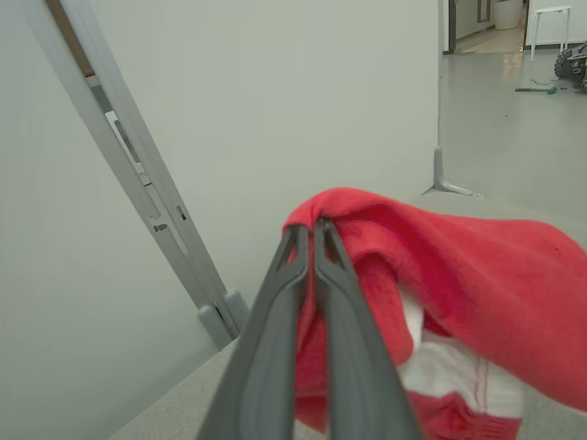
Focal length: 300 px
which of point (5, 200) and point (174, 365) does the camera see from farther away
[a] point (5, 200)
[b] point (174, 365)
b
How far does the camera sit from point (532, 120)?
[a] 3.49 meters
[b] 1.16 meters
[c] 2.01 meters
c
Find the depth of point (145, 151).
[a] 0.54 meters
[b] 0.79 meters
a
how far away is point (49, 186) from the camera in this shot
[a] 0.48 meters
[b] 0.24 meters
a
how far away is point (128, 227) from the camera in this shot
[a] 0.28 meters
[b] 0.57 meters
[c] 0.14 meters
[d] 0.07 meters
b
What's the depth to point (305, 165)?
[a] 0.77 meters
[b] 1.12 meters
a
